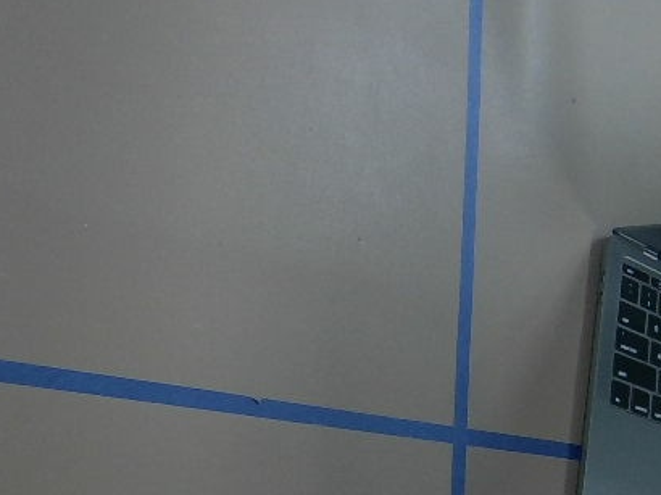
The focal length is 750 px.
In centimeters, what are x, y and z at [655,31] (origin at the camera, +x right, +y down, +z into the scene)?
(25.2, -16.7, 61.9)

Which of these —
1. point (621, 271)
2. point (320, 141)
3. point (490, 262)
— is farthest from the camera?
point (621, 271)

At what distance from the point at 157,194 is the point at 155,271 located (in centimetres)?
4.0

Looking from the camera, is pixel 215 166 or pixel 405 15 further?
pixel 405 15

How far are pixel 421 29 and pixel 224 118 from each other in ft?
0.521

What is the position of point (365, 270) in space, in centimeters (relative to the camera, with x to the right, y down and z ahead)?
(2.0, 1.3, 43.2)

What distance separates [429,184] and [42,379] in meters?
0.257

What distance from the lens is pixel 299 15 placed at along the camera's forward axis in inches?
17.61

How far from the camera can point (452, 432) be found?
438mm

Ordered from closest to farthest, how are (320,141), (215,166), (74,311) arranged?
(74,311)
(215,166)
(320,141)

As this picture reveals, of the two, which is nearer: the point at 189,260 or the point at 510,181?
the point at 189,260

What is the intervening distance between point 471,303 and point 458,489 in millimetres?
111

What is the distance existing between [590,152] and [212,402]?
0.336 m

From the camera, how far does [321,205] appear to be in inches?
16.80

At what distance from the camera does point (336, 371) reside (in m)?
0.408

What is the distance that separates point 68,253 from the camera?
1.141 feet

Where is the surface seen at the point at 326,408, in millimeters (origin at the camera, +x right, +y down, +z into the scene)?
(-2, 87, 400)

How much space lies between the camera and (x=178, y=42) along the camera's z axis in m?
0.403

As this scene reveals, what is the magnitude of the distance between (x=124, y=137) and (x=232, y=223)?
0.070 metres

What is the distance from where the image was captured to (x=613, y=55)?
1.924 feet

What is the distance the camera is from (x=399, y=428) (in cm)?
42.1

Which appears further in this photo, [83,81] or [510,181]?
[510,181]

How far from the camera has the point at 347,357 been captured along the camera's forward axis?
414 mm
